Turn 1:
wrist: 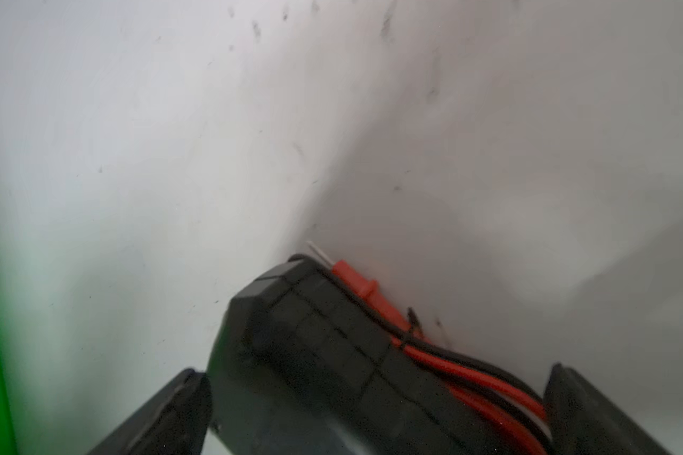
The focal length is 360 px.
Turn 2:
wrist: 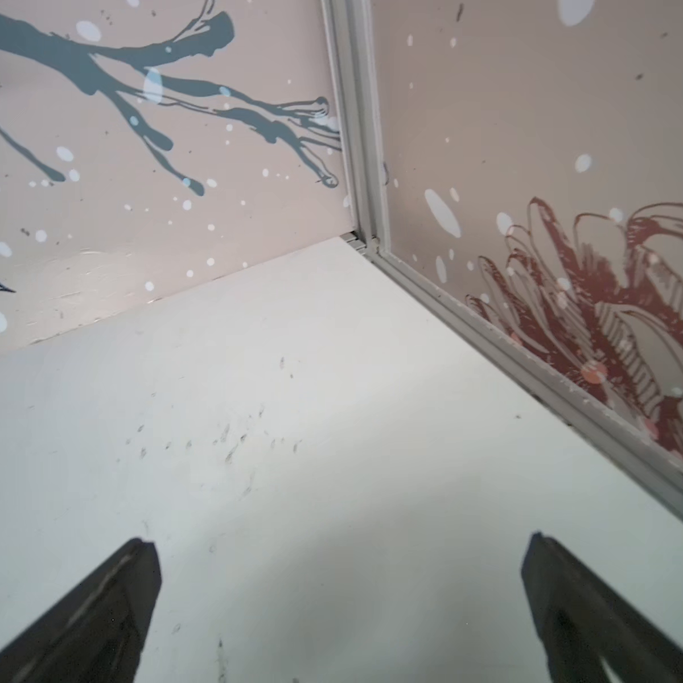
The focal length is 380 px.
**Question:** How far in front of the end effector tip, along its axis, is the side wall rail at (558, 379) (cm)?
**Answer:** 21.5

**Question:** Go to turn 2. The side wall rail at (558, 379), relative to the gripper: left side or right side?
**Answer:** right

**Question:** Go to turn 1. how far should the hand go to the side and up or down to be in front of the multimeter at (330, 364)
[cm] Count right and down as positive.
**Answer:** [-1.3, -0.2]

